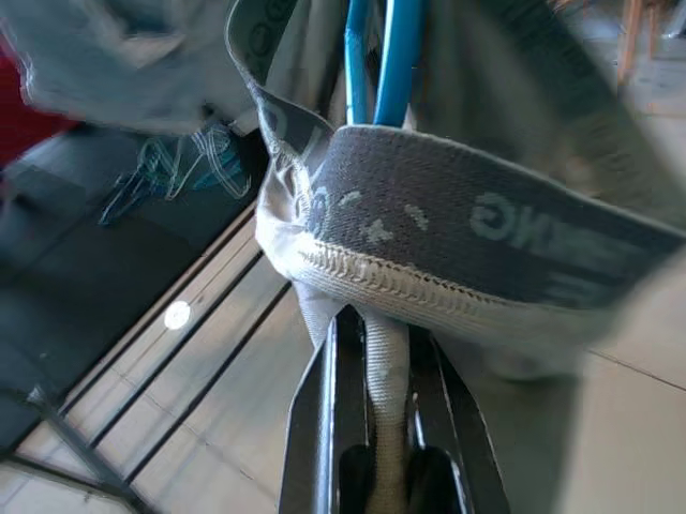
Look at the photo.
The distance between the lens and the lettered waistband @ [482, 225] is 7 cm.
Along the viewing axis, the surface at [75, 406] lies beyond the surface at [353, 233] by 85 cm.
Seen from the camera, the surface at [463, 53] lies at a depth of 12 cm.
The surface at [390, 20] sits 8 cm from the camera.
